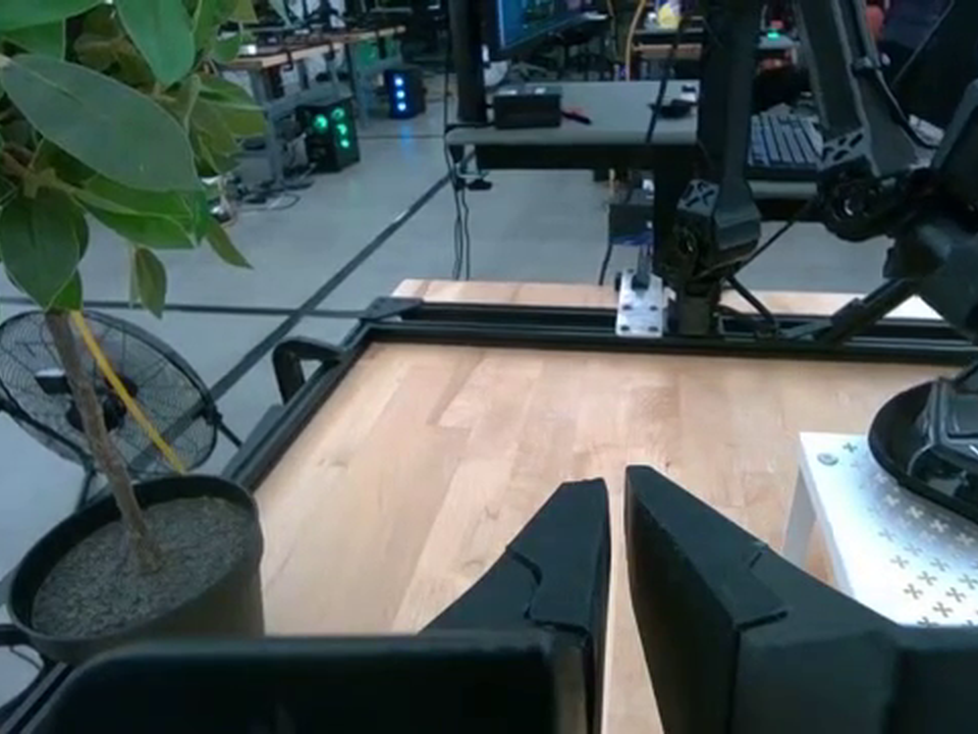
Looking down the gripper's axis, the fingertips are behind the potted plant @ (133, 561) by 0.207 m.
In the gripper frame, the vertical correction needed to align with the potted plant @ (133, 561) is 0.166 m down.
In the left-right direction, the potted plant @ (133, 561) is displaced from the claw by 0.239 m left.
